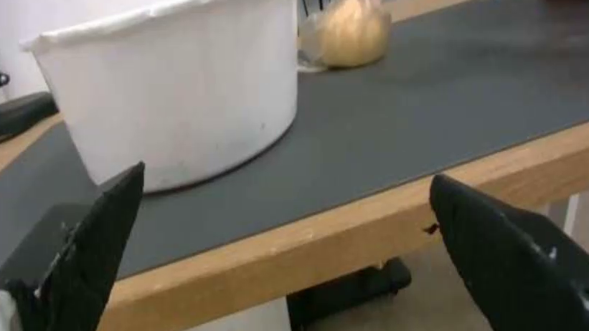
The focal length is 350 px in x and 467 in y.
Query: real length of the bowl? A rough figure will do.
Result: About 180 mm
